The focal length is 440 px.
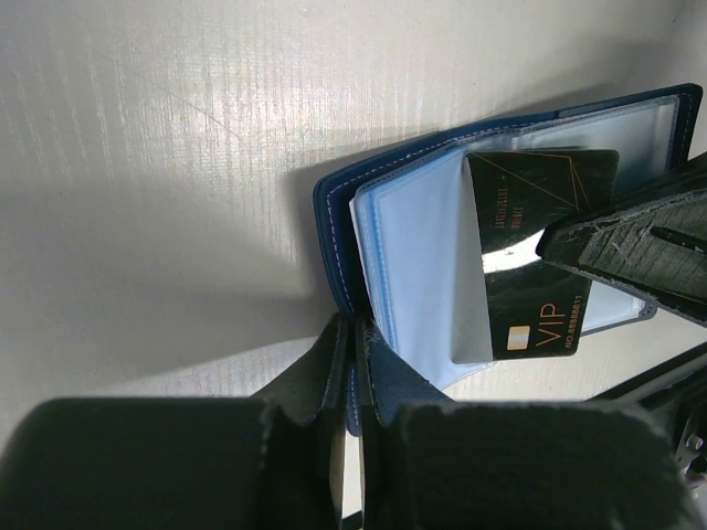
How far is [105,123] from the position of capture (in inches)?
3.82

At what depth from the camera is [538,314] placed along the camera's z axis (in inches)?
6.27

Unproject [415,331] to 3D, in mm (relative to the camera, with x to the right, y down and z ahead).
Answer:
(21, 22, 148)

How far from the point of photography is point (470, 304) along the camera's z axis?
158 mm

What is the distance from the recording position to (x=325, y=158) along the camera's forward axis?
126 mm

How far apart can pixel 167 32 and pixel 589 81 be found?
0.514 ft

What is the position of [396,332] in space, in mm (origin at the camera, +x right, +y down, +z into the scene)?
(14, 21, 141)

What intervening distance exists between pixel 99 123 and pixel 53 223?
2.6cm

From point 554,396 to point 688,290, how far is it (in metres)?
0.117

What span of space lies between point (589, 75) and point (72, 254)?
7.50 inches

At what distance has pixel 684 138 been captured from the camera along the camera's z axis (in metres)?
0.155

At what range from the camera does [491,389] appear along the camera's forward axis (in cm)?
20.7

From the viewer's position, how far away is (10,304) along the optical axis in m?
0.099

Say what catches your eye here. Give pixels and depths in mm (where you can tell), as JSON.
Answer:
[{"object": "clear sleeves", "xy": [420, 265]}, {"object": "open blue card holder", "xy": [331, 221], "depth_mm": 125}, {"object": "dark VIP credit card", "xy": [525, 199], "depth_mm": 143}]

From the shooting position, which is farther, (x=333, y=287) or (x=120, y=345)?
(x=333, y=287)

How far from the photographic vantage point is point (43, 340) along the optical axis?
106mm

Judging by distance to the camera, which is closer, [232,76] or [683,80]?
[232,76]

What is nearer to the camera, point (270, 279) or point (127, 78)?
point (127, 78)
